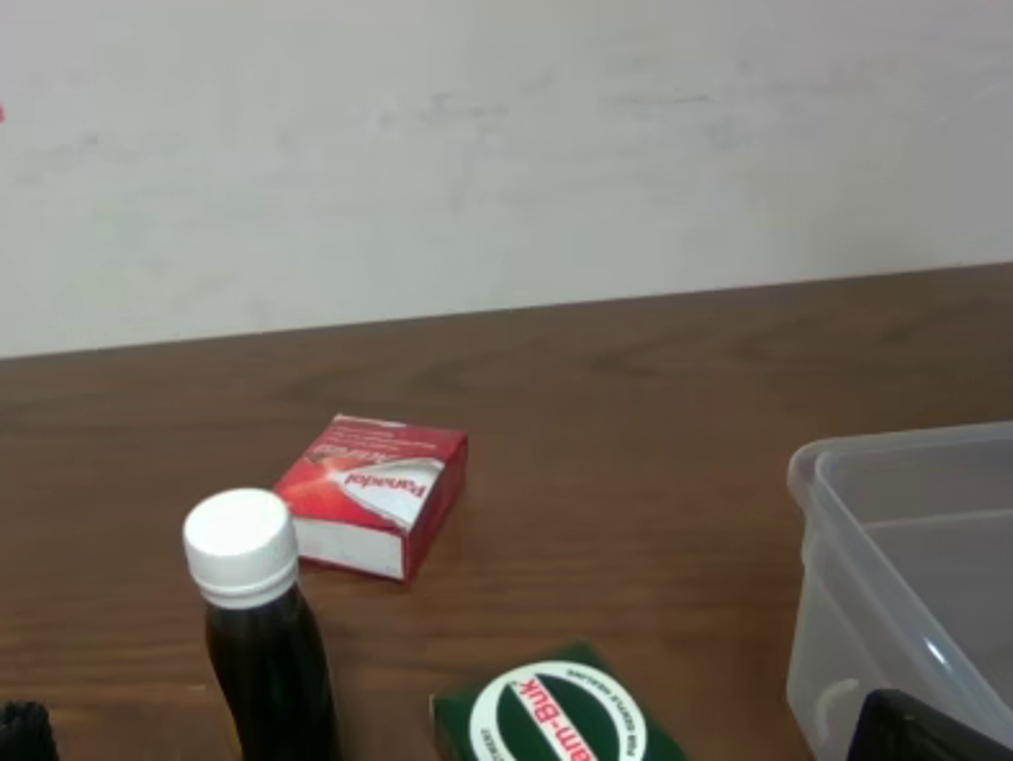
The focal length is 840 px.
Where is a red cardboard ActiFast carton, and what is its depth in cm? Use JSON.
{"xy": [371, 484], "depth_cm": 37.5}
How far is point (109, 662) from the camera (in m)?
0.339
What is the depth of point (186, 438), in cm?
49.1
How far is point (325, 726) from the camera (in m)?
0.255
